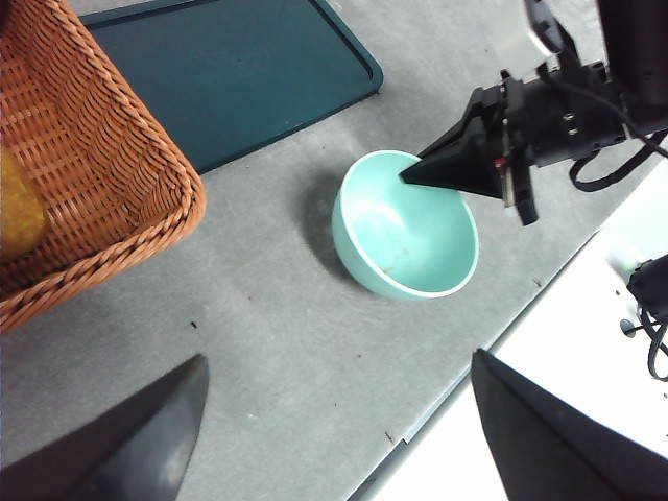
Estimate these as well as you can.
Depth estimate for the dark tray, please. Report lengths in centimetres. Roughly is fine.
42
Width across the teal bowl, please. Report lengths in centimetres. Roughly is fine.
11
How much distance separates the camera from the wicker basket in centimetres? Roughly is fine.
33
